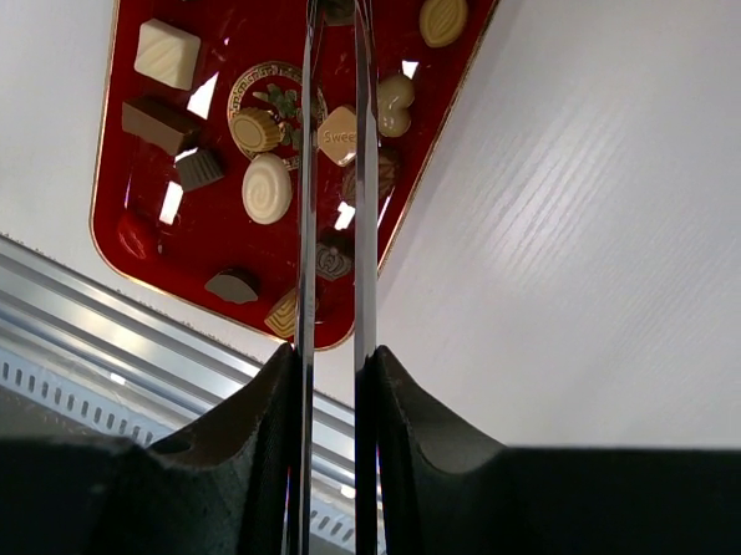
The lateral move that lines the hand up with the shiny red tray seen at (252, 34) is 43 mm left.
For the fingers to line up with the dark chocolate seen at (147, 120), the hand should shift 98 mm left.
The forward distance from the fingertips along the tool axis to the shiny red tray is 170 mm.
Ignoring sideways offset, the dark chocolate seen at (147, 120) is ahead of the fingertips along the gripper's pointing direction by 144 mm.
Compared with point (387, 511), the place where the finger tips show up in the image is higher.
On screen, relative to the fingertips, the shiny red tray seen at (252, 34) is higher.
